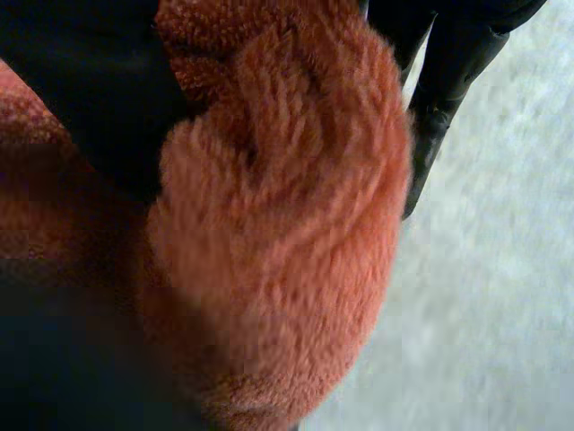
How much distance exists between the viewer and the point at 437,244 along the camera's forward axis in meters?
0.490

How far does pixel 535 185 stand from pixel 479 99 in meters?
0.148

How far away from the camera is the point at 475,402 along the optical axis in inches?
18.42

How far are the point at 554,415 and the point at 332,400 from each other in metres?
0.298

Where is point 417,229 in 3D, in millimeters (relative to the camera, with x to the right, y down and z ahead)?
(186, 24, 491)

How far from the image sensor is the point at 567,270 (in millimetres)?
489

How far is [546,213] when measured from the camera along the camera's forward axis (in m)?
0.497

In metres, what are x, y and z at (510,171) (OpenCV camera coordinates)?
(0.326, -0.060, 0.504)

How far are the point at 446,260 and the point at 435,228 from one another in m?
0.047

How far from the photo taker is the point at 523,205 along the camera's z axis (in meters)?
0.498

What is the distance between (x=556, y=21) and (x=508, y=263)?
14.84 inches

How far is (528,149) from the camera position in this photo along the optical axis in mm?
508

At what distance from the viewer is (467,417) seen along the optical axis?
46.6 cm

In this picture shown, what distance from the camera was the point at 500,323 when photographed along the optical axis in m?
0.480

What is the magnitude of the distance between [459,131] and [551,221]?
0.180 meters

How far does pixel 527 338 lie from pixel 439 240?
17.7 centimetres

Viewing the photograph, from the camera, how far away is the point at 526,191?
1.642 ft

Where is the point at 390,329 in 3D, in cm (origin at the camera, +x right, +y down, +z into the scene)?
(14.4, 15.9, 47.6)
